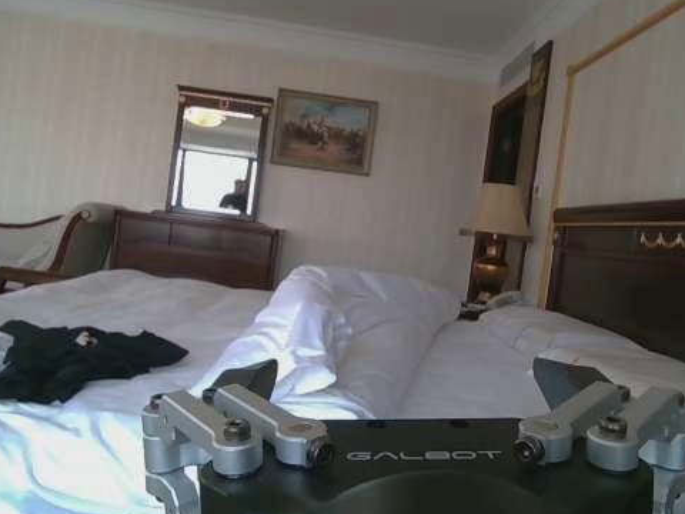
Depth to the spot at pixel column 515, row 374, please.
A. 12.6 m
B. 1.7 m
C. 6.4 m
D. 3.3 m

B

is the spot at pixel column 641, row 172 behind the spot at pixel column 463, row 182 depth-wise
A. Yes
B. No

B

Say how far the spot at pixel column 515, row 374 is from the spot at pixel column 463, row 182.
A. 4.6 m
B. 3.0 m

B

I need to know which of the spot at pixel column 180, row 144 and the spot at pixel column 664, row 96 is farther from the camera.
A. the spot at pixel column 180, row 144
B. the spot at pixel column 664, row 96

A

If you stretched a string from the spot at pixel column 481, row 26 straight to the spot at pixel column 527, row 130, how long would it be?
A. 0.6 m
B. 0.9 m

B

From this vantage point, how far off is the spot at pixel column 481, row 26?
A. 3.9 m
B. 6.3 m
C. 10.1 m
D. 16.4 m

A

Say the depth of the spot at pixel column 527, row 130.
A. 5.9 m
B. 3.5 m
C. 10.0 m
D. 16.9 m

B

